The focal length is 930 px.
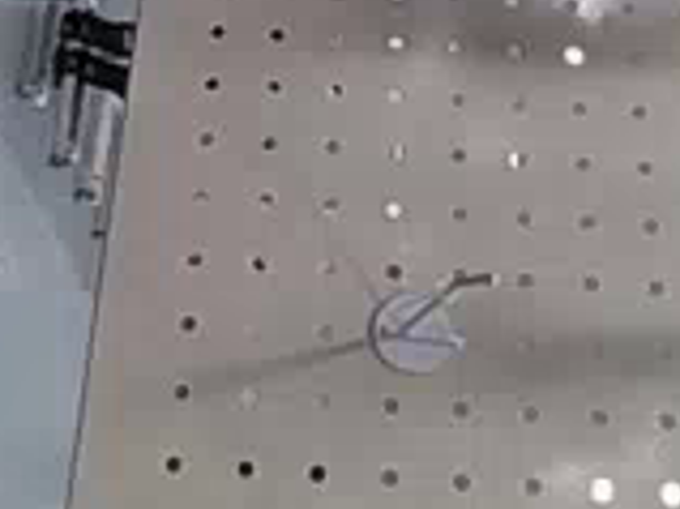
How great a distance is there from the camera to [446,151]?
1.404 ft

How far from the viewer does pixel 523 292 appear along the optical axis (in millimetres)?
409

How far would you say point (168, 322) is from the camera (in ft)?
1.28

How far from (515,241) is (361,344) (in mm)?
84

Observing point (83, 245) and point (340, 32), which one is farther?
point (83, 245)

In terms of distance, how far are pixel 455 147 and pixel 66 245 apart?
1.72 m

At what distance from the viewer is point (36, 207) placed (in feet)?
6.18

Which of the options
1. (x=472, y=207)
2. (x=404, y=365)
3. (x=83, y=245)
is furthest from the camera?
(x=83, y=245)

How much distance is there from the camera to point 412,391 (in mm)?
391

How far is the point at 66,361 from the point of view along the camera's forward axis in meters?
1.92

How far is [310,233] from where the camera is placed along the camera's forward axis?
40.9 cm

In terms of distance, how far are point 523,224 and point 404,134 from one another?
0.222ft

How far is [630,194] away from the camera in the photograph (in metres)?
0.43

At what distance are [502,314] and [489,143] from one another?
81 millimetres

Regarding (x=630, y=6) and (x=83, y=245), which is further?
(x=83, y=245)

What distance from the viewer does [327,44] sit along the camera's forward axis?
440 millimetres

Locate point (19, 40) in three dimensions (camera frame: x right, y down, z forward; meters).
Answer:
(-0.659, -0.440, 1.835)

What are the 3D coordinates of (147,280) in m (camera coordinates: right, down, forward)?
(-0.083, 0.011, 0.395)

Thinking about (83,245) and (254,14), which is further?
(83,245)

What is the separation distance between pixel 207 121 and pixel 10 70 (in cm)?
152.6

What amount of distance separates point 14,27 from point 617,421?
5.602 feet

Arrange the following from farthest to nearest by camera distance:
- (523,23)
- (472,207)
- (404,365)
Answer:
1. (523,23)
2. (472,207)
3. (404,365)

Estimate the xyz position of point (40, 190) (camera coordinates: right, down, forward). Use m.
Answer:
(-0.630, -0.136, 1.903)
